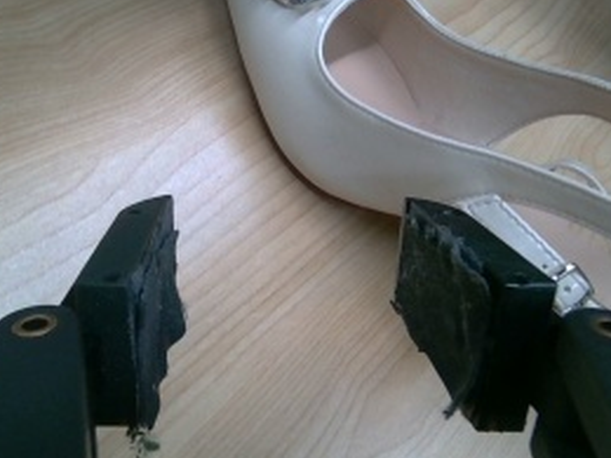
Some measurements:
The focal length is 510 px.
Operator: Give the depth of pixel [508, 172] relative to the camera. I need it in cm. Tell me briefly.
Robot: Maybe 15.3 cm.
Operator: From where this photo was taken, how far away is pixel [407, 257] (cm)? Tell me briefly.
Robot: Close to 10.9 cm.
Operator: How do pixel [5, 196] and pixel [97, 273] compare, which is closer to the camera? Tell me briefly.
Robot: Pixel [97, 273], it seems.
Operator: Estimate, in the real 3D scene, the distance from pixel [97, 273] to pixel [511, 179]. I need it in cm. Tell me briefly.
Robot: Somewhere around 12.1 cm.
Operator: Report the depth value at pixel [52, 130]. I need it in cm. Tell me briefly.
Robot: About 16.1 cm from the camera.
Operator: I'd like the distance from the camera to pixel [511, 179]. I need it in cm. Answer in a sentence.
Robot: The camera is 15.3 cm from pixel [511, 179].
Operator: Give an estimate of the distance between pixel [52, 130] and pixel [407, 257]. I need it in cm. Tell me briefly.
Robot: 12.4 cm
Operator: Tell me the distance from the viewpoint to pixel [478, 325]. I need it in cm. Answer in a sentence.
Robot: It's 8.2 cm away.
